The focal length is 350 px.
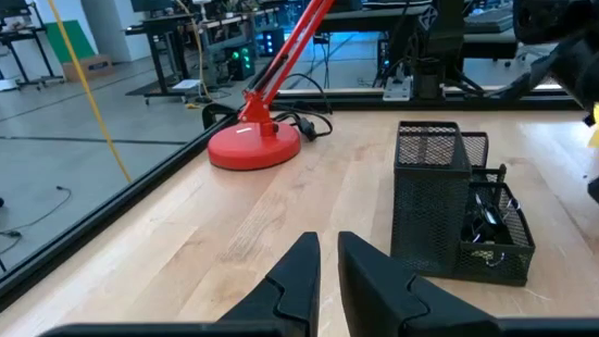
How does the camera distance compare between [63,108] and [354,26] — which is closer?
[354,26]

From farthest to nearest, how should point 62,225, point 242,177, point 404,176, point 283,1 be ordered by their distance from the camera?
1. point 283,1
2. point 62,225
3. point 242,177
4. point 404,176

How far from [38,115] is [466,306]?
17.278 ft

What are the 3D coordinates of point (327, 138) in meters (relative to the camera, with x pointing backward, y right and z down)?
(-0.593, 0.047, -0.049)

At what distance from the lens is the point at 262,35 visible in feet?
16.373

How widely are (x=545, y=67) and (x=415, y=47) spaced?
12.95 inches

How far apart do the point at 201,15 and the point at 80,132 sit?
182.5cm

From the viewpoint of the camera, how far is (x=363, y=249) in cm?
9.0

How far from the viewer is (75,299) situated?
0.303m

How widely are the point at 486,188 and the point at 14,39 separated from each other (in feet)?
22.051

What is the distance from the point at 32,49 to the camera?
530.7 cm

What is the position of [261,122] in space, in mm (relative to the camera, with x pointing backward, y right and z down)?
(-532, -58, -69)

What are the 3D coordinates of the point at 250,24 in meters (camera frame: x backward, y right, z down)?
(-4.777, -0.660, -1.931)

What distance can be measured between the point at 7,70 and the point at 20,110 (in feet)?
4.131

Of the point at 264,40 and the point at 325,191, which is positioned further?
the point at 264,40

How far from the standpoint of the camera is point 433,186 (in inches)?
10.45

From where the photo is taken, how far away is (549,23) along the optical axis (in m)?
0.334

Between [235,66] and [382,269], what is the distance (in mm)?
4883

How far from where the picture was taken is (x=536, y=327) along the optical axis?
3.5 centimetres

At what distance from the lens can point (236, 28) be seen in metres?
4.669

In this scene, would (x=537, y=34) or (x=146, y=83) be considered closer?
(x=537, y=34)

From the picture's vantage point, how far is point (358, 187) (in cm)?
43.7

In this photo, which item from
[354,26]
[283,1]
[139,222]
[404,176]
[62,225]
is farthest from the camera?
[283,1]
